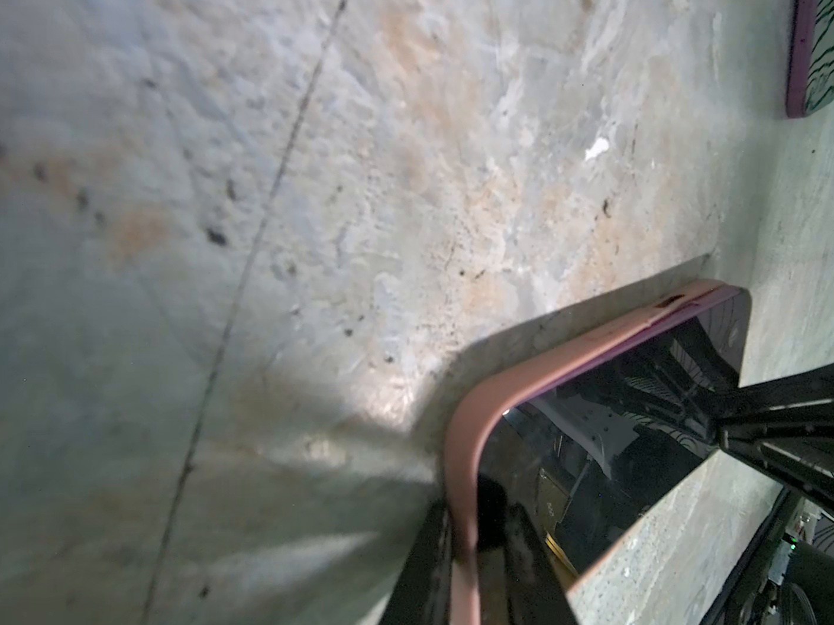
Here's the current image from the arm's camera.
How much approach distance remains between the fingertips and the phone at (620, 421) in cm? Return JSON.
Answer: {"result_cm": 2.7}
